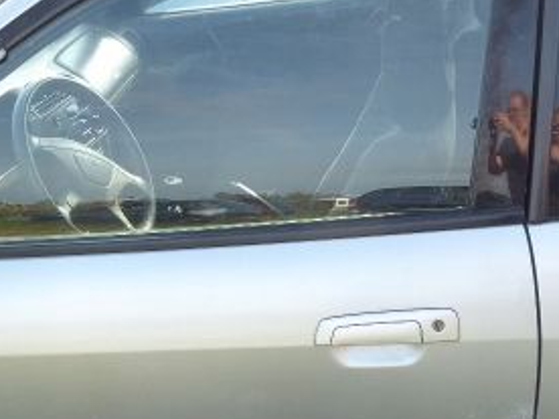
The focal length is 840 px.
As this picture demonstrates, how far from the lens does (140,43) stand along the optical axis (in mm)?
1745

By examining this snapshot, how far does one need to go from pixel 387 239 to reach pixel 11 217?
0.76 m

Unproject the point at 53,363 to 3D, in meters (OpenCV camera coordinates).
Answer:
(-0.44, 0.30, 1.61)

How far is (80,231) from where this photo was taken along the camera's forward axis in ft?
5.51

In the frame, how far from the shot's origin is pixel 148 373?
160cm

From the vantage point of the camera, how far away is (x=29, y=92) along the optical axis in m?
1.72

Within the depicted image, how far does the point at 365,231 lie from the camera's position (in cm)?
157

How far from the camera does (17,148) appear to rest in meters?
1.74

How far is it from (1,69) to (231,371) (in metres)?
0.73

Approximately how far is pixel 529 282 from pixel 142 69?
0.88 metres

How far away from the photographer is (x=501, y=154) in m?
1.53

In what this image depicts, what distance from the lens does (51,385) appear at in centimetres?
164

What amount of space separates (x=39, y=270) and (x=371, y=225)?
0.65 m

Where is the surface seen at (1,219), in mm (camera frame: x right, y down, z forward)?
(-566, 21, 1697)

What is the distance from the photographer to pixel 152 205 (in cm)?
168

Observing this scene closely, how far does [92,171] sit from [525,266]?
2.87 feet

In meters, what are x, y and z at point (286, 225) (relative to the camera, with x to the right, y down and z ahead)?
(0.01, 0.03, 1.61)

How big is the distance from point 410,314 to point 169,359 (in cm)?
46
